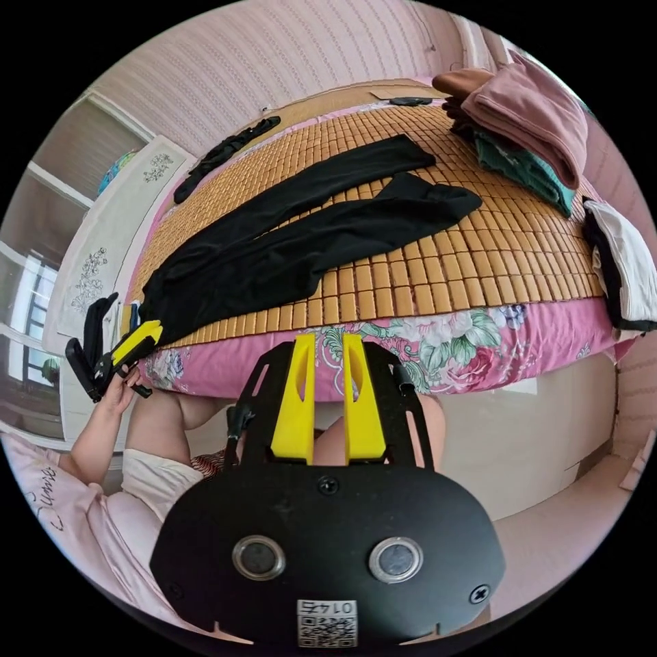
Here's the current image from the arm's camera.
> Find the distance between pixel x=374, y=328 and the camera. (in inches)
8.7
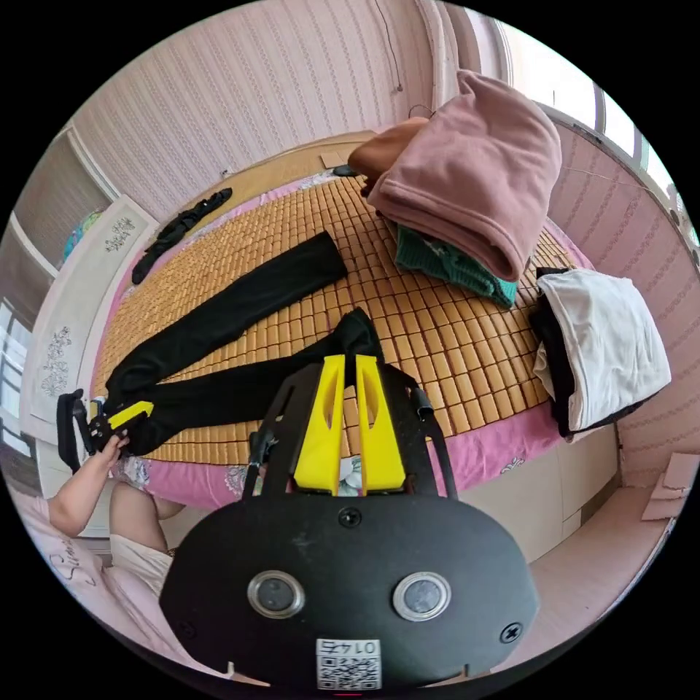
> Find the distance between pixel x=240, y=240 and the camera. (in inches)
19.4
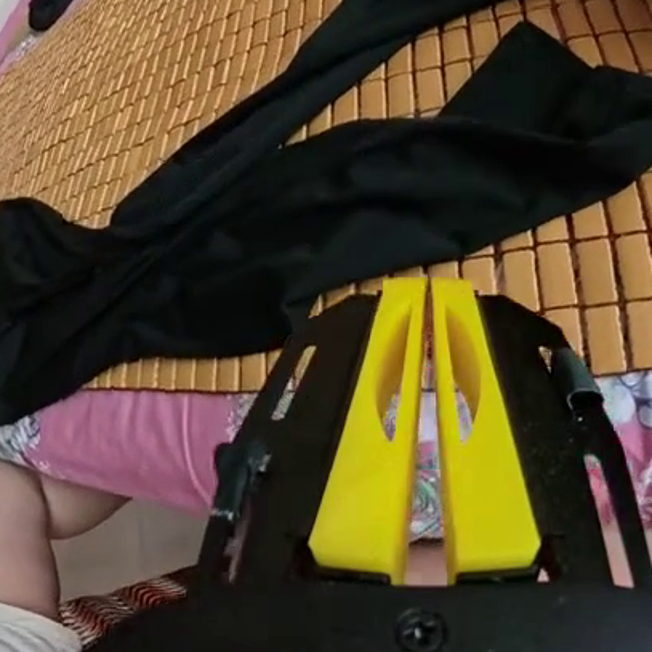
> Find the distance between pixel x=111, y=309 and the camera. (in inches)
16.0
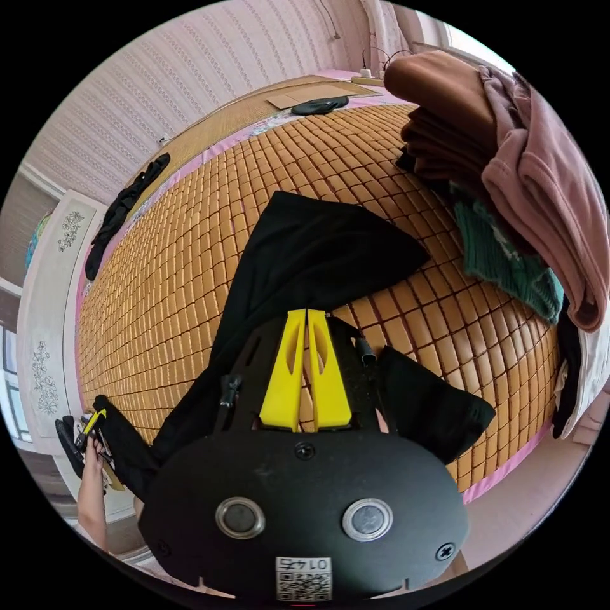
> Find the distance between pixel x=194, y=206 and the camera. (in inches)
11.4
